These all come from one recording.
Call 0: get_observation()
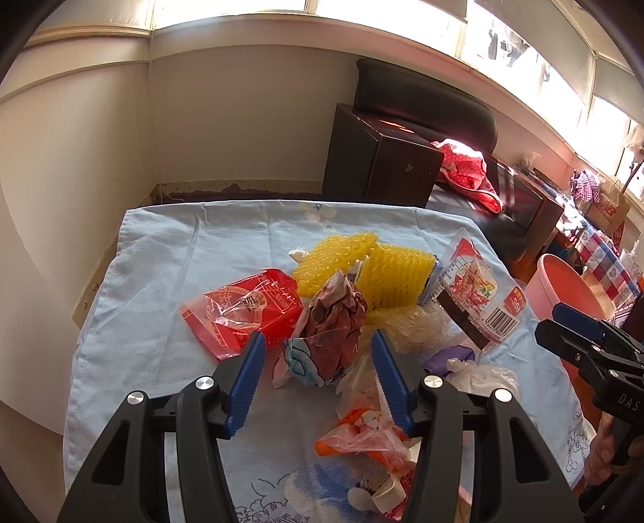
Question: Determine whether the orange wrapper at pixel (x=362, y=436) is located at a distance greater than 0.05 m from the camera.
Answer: Yes.

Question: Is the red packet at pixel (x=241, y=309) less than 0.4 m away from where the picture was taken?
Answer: Yes.

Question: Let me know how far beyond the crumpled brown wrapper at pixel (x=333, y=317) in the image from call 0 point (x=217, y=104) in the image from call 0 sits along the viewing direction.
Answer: About 0.771 m.

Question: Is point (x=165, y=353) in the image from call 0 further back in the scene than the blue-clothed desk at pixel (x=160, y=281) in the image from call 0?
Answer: No.

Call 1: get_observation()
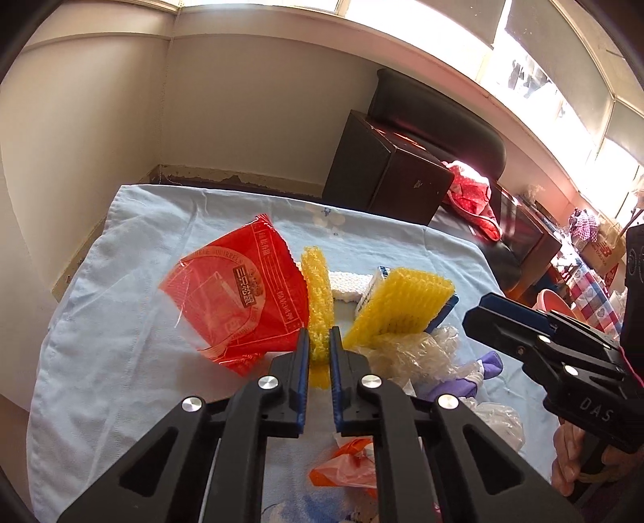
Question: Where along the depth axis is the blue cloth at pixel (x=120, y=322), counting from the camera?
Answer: Close to 0.137 m.

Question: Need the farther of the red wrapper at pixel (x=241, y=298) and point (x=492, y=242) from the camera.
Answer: Point (x=492, y=242) is deeper.

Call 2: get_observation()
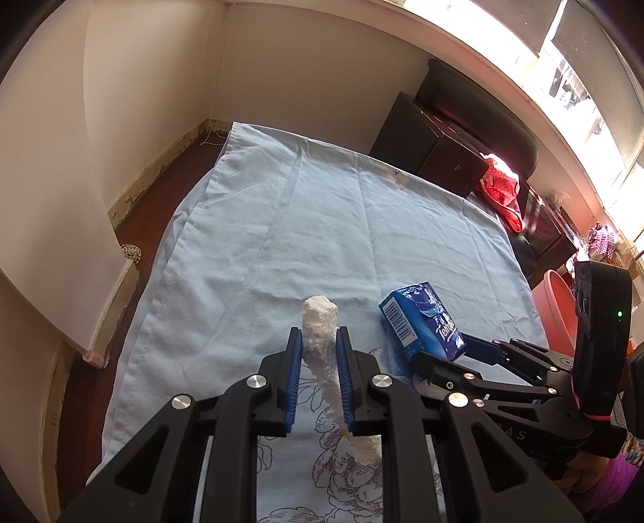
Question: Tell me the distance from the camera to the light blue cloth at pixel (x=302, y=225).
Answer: Roughly 0.237 m.

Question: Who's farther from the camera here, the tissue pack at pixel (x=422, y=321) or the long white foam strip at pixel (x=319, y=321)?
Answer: The tissue pack lies farther out.

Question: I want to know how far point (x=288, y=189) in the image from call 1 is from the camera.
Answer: Roughly 1.300 m from the viewpoint.

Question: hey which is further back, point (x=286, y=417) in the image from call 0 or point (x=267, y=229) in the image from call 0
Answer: Point (x=267, y=229) in the image from call 0 sits farther back.

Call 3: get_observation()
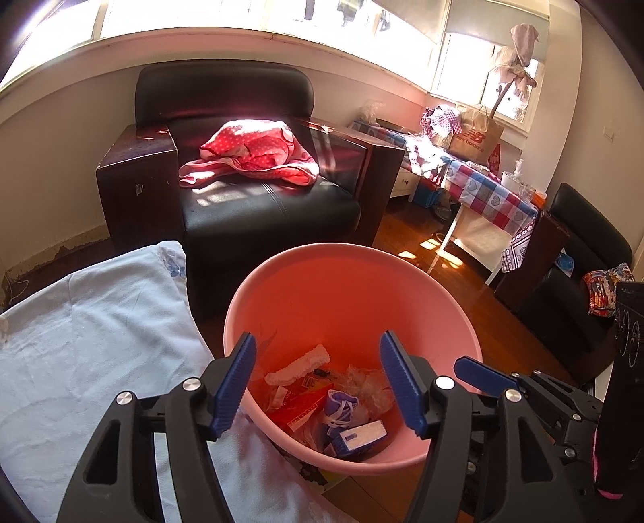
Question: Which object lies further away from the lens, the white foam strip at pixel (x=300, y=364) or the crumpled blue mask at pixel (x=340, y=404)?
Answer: The white foam strip.

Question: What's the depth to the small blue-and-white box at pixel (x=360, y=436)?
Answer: 0.218 m.

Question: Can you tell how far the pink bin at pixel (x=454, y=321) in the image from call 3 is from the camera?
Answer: The pink bin at pixel (x=454, y=321) in the image from call 3 sits about 0.227 m away.

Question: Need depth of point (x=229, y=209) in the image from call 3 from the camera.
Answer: Looks like 0.591 m.

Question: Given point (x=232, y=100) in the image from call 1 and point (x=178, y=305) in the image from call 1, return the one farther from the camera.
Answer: Point (x=232, y=100) in the image from call 1 is further away.

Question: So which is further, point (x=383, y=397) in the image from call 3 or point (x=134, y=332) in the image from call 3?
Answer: Looks like point (x=383, y=397) in the image from call 3.

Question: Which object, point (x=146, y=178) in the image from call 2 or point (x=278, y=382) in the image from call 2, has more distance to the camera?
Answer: Point (x=146, y=178) in the image from call 2.

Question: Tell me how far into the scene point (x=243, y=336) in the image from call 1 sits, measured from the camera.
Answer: I'd say 0.139 m.

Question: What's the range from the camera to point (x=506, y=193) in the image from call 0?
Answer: Roughly 0.833 m from the viewpoint.

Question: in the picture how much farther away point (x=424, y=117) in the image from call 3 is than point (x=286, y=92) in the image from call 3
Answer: Something like 0.421 m.

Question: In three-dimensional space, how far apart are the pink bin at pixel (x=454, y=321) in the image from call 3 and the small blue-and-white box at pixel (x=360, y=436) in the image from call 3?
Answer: About 0.155 m, straight-line.

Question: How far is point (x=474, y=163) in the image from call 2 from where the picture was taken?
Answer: 0.549 m or so.

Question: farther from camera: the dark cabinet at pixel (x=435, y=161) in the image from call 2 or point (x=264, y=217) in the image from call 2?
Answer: The dark cabinet at pixel (x=435, y=161) in the image from call 2 lies farther out.

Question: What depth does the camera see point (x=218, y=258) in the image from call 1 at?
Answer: Estimated at 0.148 m.

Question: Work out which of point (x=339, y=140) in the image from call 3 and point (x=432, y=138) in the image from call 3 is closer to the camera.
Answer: That would be point (x=339, y=140) in the image from call 3.

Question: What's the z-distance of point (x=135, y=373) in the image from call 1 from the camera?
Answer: It's roughly 0.119 m from the lens.

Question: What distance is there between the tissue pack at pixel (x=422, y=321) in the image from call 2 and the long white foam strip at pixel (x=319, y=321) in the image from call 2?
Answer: It's about 0.093 m.

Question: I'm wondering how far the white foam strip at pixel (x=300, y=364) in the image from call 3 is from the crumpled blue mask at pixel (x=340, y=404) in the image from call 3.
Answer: My estimate is 0.096 m.

